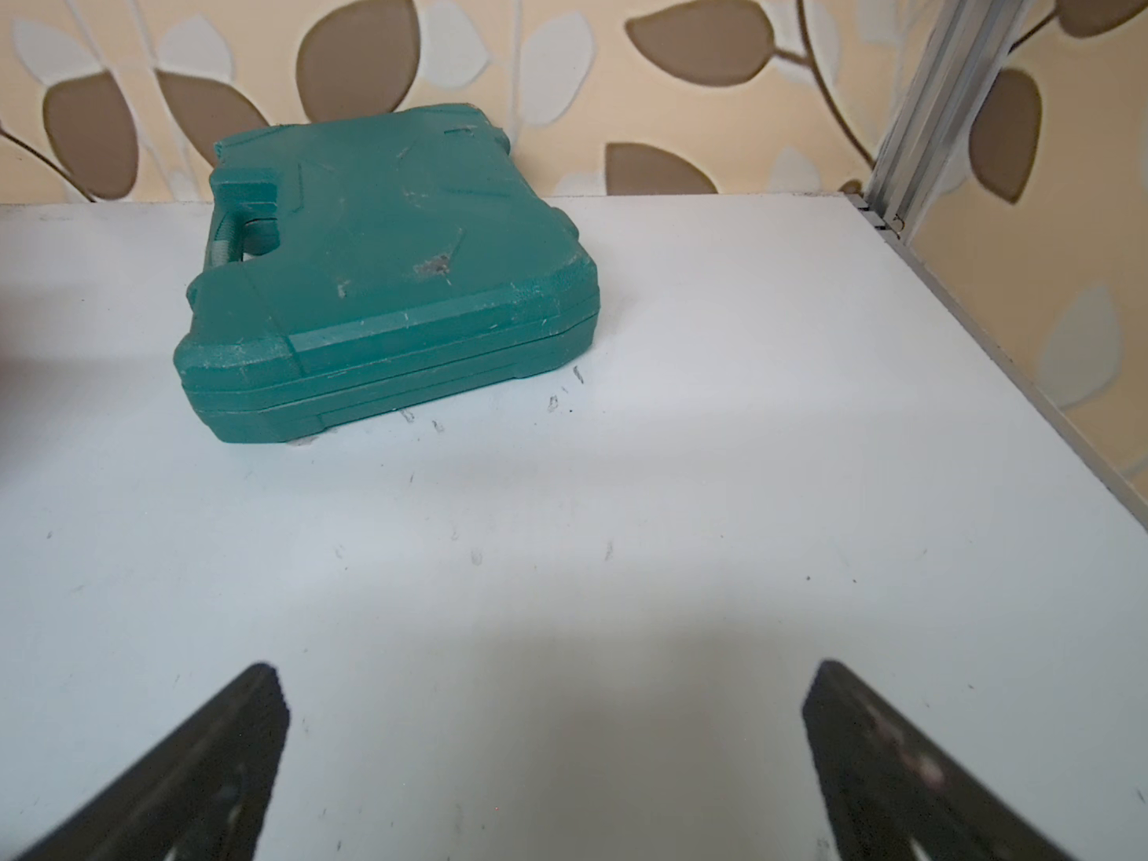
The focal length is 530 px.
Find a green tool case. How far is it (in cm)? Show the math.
Location: (391, 267)
Edge pixels: (191, 307), (557, 209)
Apparent span = √((557 - 191)² + (307 - 209)²) = 379 px
Physical span ≈ 19.0 cm
Distance = focal length × physical span / apparent span = 530 × 19.0 / 379 = 26.6 cm
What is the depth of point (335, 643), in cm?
19.0
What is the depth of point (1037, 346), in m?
0.305
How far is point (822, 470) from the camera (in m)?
0.244
